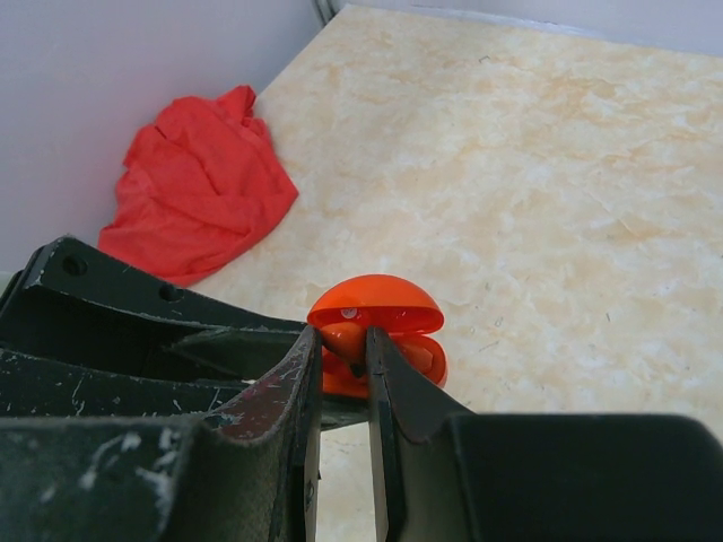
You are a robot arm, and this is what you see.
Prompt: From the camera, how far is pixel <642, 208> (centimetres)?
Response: That's 41.8 centimetres.

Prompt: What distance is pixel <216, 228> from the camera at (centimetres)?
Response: Somewhere near 54.2 centimetres.

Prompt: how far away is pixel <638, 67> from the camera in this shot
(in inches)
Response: That's 19.7 inches.

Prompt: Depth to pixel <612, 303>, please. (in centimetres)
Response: About 38.3 centimetres from the camera.

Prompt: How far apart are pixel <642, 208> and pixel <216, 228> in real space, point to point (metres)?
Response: The distance is about 0.462 metres.

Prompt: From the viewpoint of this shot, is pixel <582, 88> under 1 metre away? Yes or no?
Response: yes

